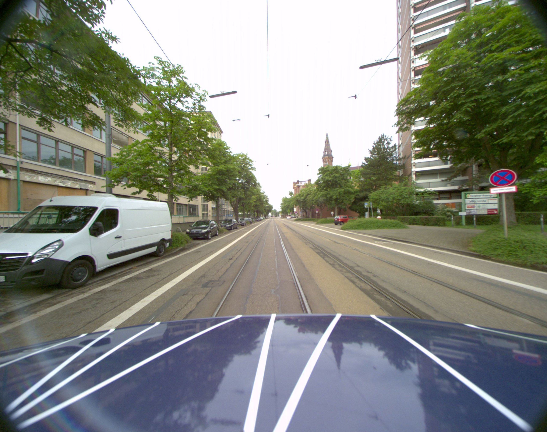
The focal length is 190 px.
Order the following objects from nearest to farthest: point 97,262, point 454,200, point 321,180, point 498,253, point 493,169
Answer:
point 97,262
point 498,253
point 493,169
point 454,200
point 321,180

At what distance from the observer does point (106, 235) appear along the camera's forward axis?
551 centimetres

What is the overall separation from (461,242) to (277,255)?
32.4ft

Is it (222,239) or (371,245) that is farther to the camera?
(222,239)

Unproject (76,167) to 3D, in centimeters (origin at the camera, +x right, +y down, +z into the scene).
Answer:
(-2053, -497, 2022)

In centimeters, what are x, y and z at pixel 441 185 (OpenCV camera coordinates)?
(2147, -386, 2459)

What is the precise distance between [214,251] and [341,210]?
60963mm

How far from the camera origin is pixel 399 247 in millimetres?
9937

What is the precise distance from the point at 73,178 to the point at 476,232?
3396 cm

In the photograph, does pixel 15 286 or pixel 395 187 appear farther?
pixel 395 187

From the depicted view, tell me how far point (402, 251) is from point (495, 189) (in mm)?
3745

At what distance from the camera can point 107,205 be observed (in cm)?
585

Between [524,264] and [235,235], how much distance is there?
1638cm

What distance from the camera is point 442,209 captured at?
20.8 m

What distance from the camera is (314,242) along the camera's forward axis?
11.7m

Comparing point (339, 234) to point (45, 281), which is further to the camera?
point (339, 234)

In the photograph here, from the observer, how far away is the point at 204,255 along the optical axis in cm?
909

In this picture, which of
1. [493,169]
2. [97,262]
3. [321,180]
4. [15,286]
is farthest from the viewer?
[321,180]

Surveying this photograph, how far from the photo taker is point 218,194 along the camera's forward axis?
821 inches

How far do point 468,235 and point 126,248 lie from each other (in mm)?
18068

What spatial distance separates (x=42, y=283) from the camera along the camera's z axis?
415 centimetres

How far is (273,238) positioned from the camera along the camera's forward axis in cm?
1412

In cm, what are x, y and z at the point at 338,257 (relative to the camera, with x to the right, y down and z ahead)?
(257, 164, 765)
